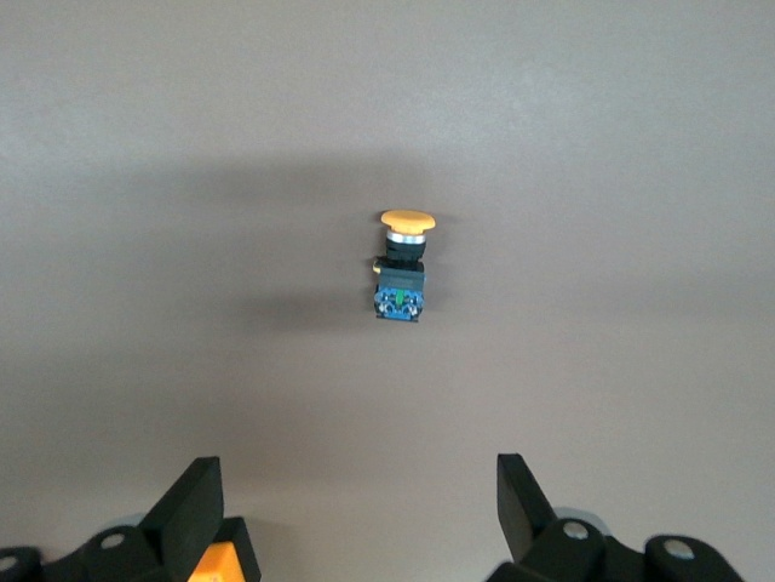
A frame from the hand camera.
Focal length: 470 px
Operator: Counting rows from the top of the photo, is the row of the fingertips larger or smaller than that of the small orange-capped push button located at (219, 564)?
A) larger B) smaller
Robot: B
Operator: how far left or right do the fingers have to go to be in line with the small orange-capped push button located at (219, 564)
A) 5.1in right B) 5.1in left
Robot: B
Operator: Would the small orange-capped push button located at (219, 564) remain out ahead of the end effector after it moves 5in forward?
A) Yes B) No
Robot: A
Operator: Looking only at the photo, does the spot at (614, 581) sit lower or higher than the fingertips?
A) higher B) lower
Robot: B
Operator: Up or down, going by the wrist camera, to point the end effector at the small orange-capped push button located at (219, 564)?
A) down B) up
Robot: A
